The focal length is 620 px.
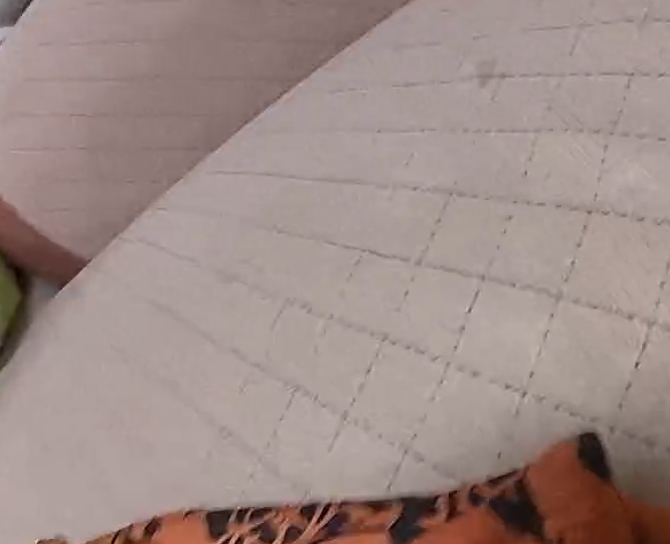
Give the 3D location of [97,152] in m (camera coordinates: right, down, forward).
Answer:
(-0.207, -0.114, 0.520)

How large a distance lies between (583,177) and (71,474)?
1.062 feet

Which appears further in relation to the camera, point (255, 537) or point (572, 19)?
point (572, 19)

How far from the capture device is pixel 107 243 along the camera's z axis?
0.57m

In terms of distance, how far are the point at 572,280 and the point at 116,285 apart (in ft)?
1.21

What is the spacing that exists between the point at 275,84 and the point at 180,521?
34.7 centimetres

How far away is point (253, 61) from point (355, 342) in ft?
1.00

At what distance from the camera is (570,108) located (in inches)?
9.10

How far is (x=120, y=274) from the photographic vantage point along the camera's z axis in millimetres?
467

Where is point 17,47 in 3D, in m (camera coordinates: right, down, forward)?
(-0.293, -0.230, 0.516)

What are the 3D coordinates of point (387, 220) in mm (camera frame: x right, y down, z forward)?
(23, -22, 268)

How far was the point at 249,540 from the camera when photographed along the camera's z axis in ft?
0.63

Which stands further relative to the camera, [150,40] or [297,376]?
[150,40]

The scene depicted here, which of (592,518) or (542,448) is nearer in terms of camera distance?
(592,518)

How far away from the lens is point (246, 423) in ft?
0.83

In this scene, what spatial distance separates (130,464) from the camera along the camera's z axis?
11.84 inches

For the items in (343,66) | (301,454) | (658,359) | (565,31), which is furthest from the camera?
(343,66)

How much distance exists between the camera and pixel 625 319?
0.17 m

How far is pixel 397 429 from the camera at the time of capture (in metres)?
0.20

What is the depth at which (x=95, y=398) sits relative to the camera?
0.37 meters

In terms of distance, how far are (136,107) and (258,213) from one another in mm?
212

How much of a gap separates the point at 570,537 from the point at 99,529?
0.26 meters

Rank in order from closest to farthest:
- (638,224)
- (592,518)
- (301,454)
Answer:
(592,518)
(638,224)
(301,454)
